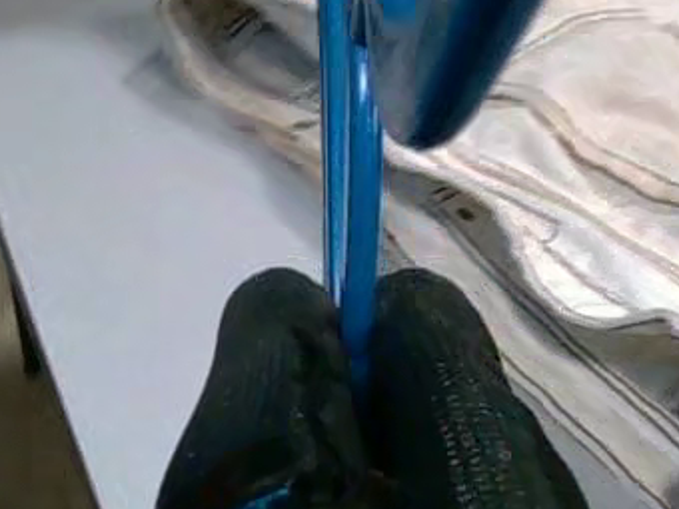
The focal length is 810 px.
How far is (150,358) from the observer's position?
0.29 metres

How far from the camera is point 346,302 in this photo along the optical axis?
0.09m

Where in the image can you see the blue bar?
(344,160)

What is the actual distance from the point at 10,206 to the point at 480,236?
0.20 meters

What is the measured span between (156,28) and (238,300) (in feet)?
1.30

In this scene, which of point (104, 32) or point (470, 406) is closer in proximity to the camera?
point (470, 406)

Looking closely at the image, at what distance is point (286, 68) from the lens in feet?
1.35

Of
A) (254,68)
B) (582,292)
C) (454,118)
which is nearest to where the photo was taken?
(454,118)

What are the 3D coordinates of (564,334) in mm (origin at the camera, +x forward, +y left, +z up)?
(307, -83, -30)

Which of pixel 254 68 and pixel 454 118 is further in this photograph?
pixel 254 68

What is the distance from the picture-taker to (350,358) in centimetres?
8.3

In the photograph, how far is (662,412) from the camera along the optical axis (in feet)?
0.96

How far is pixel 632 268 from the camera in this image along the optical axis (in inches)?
12.08

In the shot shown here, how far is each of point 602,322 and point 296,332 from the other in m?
0.20

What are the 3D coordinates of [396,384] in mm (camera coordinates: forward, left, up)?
(74, -5, -12)

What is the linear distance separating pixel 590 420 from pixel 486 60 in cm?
25.1

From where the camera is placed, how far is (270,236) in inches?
13.48

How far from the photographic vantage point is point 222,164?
14.70 inches
